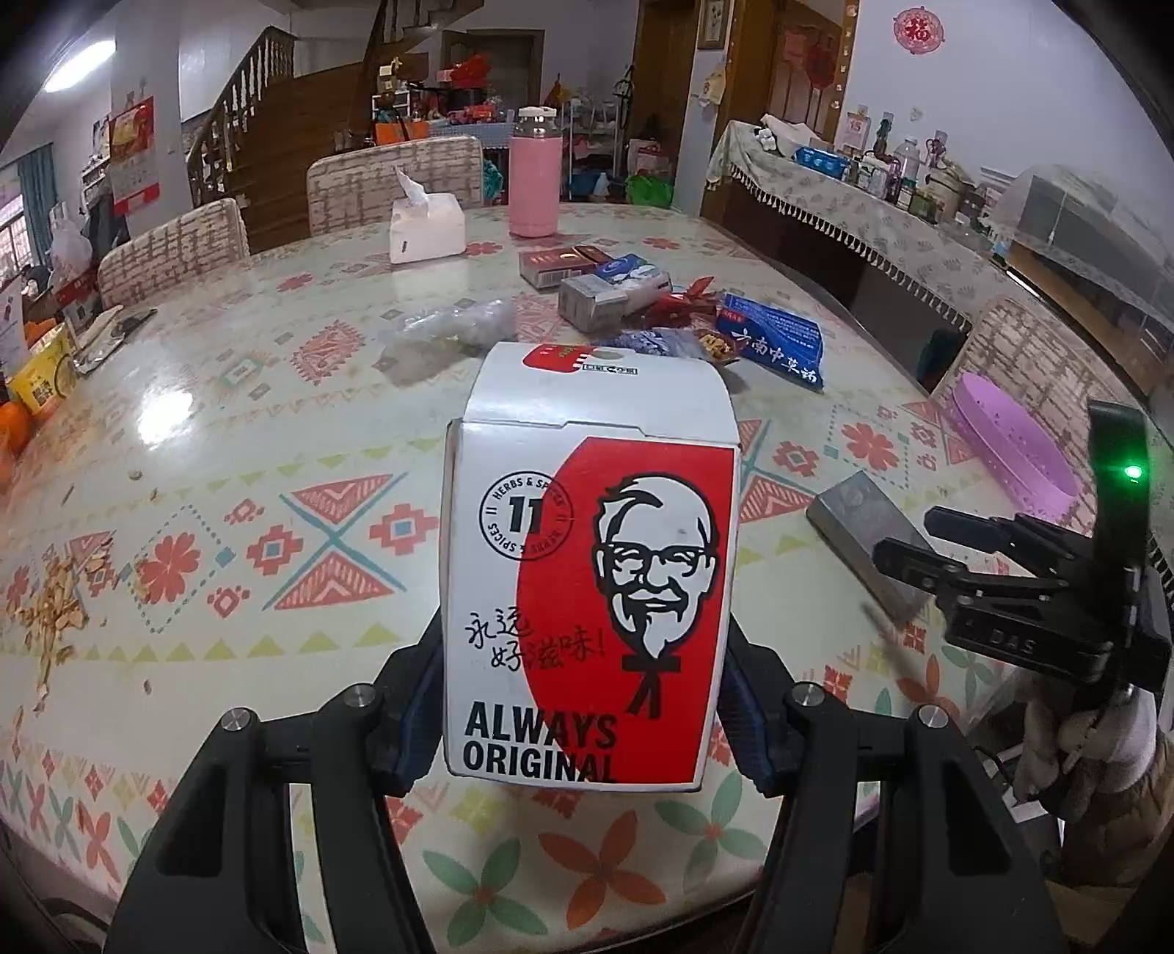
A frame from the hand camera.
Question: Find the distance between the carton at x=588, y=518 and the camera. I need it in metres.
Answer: 0.082 metres.

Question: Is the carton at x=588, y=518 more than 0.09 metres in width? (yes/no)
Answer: No.

